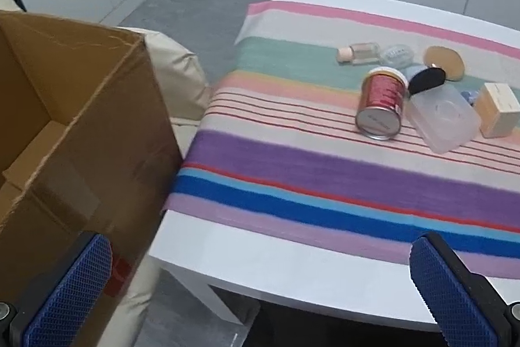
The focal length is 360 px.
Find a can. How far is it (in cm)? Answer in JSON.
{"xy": [379, 110], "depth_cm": 37.7}
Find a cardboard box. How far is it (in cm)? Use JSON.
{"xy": [36, 134], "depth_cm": 49.5}
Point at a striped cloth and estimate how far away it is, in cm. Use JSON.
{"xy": [279, 160], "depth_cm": 40.4}
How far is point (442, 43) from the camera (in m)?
0.522
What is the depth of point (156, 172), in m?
0.379
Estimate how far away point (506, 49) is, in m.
0.511
